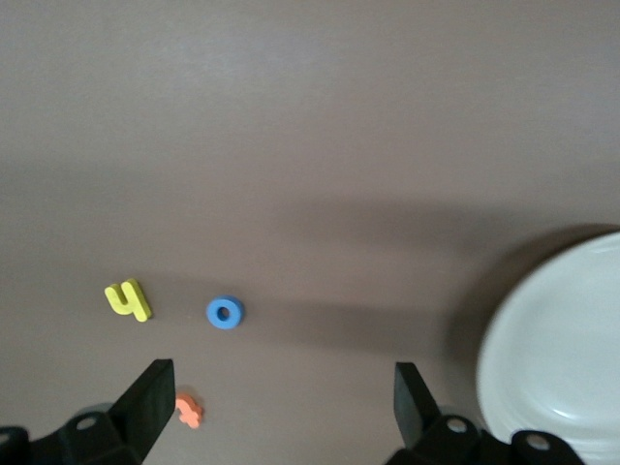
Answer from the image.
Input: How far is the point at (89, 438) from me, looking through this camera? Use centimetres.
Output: 10 cm
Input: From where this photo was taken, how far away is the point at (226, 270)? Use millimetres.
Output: 276 mm
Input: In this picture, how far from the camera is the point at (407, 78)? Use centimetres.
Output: 24 cm
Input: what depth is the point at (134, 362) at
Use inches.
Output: 12 in
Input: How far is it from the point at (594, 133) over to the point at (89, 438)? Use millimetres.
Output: 298 mm
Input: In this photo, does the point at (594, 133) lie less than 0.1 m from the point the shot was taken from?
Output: Nope
